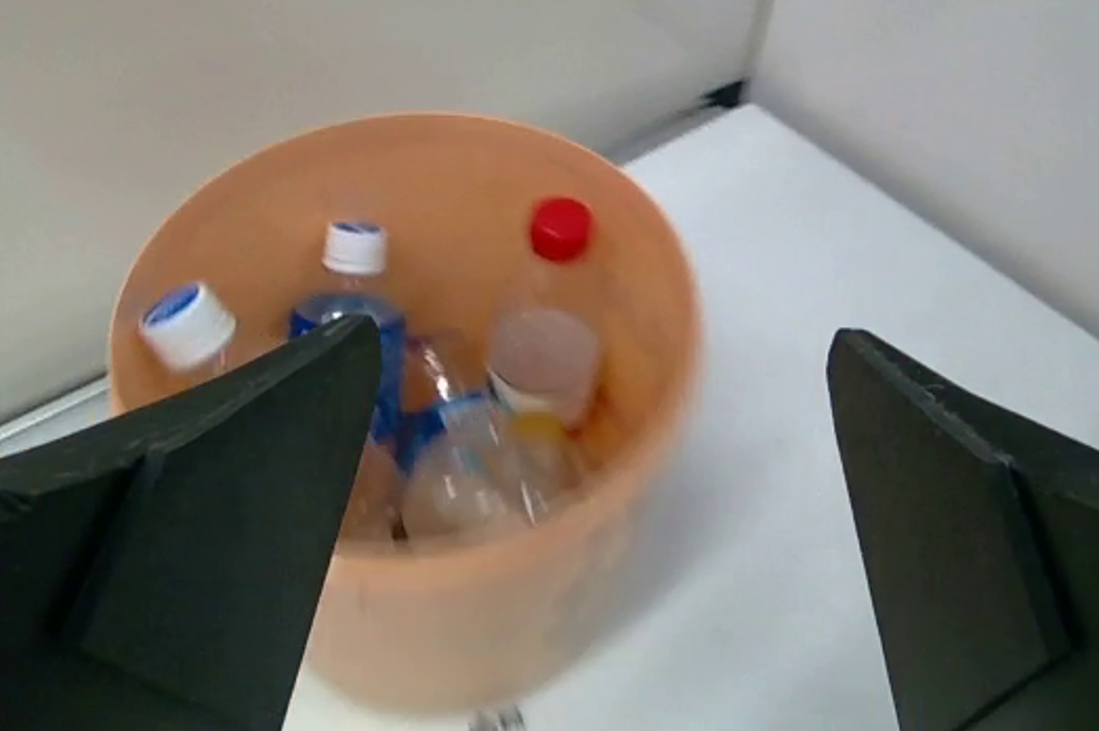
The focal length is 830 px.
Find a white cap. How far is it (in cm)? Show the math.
Pixel: (185, 326)
Endpoints: (163, 296), (213, 358)
Apparent size = √((213 - 163)² + (358 - 296)²) = 80 px
True size ≈ 3.2 cm
Distance = focal length · true size / apparent size = 830 · 3.2 / 80 = 33.2 cm
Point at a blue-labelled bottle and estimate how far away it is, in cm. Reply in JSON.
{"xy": [354, 244], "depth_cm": 42.7}
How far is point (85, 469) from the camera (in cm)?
7.8
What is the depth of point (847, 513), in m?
0.555
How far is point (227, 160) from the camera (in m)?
0.536
